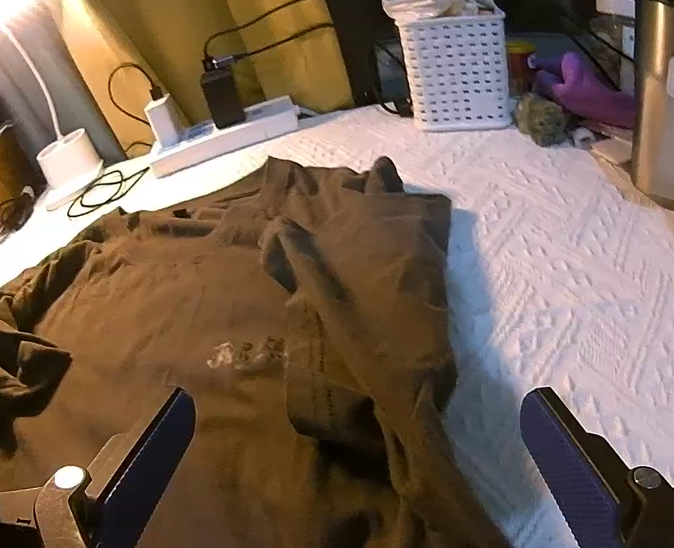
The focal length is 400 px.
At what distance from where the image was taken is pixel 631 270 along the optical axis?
0.641ft

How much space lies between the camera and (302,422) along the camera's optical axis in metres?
0.162

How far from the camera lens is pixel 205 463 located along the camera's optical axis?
174 millimetres

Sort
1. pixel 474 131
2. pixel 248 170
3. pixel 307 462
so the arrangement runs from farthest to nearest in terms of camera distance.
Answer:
pixel 248 170 → pixel 474 131 → pixel 307 462

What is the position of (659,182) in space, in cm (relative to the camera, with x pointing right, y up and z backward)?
(21.9, 6.4, -20.6)

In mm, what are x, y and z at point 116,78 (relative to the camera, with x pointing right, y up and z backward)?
(-290, 252, -424)

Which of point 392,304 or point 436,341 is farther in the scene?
point 392,304

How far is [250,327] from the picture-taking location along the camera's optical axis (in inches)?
9.23

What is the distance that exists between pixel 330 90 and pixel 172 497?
1.443ft

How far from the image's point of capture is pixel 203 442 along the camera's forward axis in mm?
183

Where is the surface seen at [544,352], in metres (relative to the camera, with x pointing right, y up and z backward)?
(0.102, -0.039, -0.178)

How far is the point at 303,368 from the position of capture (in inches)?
7.32

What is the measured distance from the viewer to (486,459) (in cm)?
15.0

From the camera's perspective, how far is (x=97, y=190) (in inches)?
18.67

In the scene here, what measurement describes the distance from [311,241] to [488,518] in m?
0.189

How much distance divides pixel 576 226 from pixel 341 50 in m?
0.318

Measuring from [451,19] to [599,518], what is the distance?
35.4 centimetres

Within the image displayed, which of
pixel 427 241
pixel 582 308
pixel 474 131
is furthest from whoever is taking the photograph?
pixel 474 131

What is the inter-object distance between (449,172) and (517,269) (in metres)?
0.122

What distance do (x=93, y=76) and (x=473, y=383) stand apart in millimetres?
566

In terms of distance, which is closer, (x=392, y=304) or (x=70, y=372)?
(x=392, y=304)

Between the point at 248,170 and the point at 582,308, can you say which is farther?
the point at 248,170

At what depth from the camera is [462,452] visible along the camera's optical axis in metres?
0.156
